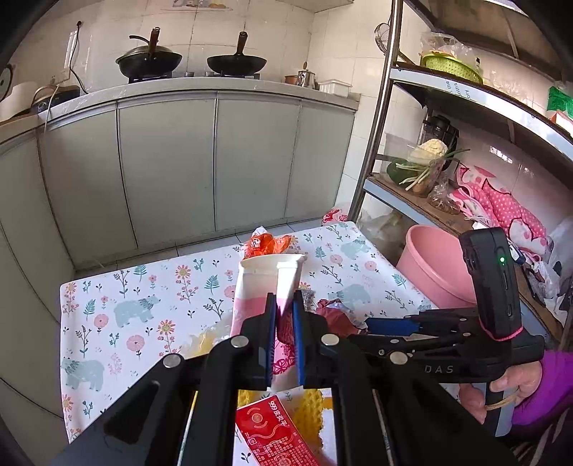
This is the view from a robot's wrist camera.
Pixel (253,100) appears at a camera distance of 0.764 meters.
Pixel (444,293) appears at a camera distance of 0.281 meters.
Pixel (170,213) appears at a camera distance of 0.868 meters.
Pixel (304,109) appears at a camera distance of 0.897 meters.
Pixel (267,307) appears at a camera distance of 0.101 meters.
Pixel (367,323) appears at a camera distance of 0.207 meters.
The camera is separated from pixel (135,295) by 0.225 meters.
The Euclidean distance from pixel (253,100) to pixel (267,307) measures 0.915 meters.
